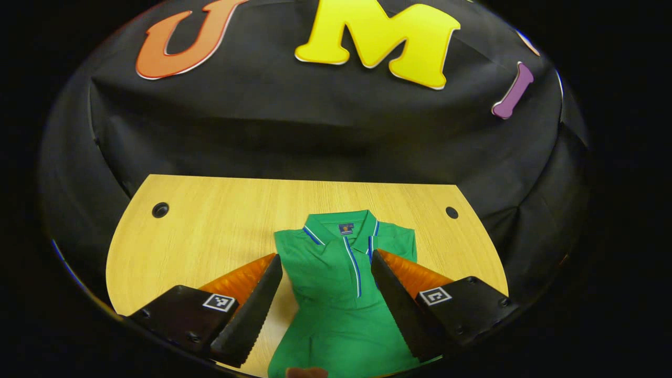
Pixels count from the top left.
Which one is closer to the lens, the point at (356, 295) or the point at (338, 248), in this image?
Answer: the point at (356, 295)
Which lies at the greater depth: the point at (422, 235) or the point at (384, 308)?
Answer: the point at (422, 235)
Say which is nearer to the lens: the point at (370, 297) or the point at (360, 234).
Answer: the point at (370, 297)
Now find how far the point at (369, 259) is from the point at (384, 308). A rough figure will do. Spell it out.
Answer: thirteen centimetres
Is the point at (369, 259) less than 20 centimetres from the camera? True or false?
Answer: false
